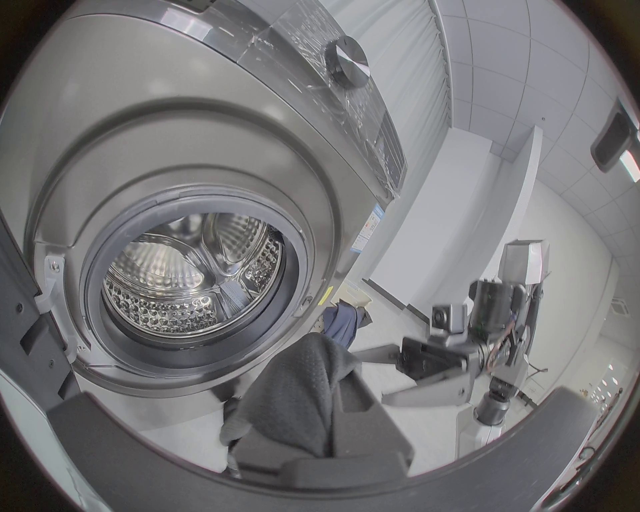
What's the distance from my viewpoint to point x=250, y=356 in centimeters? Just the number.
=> 32.6
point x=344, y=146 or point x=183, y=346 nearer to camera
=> point x=344, y=146
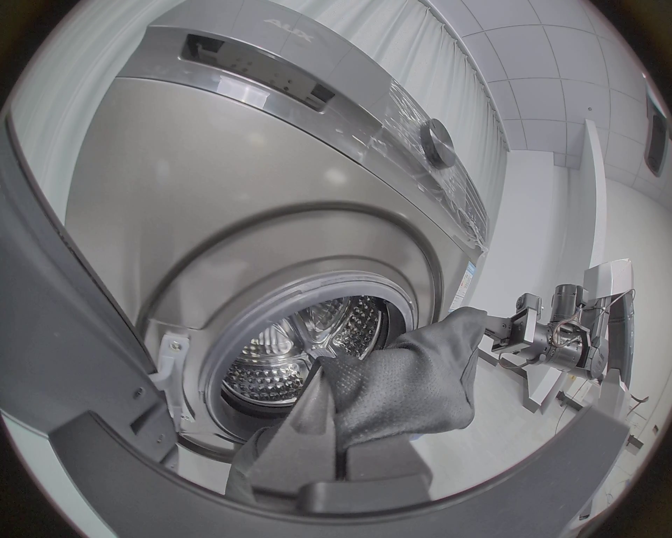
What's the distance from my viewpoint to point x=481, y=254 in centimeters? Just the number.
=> 34.1
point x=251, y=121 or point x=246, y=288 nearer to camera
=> point x=251, y=121
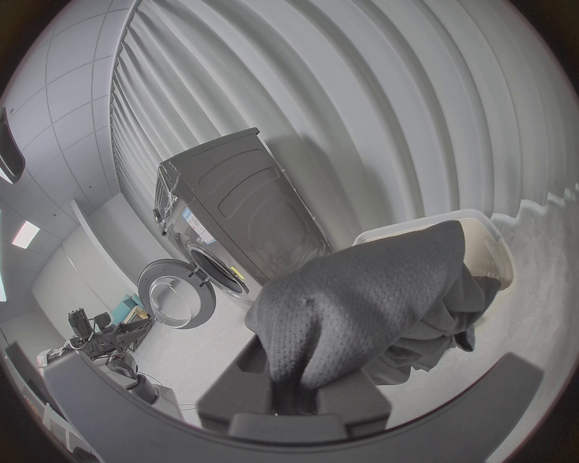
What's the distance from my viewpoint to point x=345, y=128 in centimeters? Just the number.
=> 57.9
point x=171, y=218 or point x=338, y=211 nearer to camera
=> point x=171, y=218
